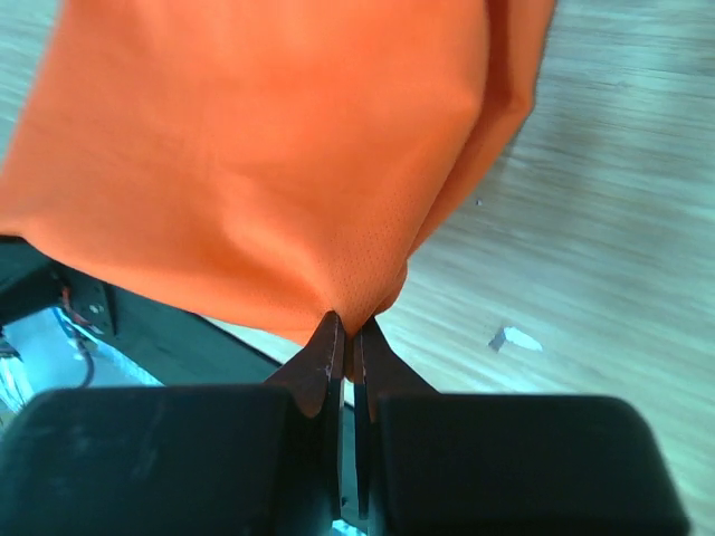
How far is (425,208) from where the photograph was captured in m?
0.140

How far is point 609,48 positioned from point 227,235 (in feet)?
0.481

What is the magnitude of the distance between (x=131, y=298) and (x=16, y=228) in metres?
0.193

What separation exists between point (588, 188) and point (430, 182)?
57 mm

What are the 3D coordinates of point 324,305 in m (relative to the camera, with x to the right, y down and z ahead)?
(-0.011, 0.012, 0.143)

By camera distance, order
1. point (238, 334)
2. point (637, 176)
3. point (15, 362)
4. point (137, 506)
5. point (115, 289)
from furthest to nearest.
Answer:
point (15, 362), point (115, 289), point (238, 334), point (637, 176), point (137, 506)

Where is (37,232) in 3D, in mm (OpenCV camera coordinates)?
(-149, -16, 200)

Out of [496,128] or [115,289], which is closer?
[496,128]

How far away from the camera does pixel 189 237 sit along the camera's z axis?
0.603 feet

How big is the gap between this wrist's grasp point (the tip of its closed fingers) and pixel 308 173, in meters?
0.060

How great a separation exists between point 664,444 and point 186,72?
0.256 metres

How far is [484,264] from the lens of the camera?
0.183m

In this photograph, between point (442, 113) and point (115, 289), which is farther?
point (115, 289)

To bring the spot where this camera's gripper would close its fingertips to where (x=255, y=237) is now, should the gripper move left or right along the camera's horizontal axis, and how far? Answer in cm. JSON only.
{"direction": "left", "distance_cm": 3.7}

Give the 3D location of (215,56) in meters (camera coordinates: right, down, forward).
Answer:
(-0.063, -0.093, 0.191)

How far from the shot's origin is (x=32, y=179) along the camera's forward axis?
208 mm

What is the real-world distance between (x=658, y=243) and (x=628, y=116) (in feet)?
0.141

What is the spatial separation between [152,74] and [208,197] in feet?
0.232

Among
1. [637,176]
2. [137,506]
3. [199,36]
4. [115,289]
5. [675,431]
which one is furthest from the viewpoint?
[115,289]

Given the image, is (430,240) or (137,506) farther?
(430,240)

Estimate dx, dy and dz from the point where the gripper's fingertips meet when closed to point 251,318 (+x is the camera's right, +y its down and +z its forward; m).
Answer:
(-0.038, 0.001, 0.015)

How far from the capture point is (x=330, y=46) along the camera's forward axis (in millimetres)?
164

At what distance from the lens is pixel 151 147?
20.4 centimetres

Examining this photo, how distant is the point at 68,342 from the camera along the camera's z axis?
535 mm

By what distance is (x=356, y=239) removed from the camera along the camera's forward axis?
0.141 meters

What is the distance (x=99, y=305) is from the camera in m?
0.413

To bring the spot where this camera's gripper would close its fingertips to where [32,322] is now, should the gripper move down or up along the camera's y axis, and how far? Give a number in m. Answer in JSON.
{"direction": "down", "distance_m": 0.057}
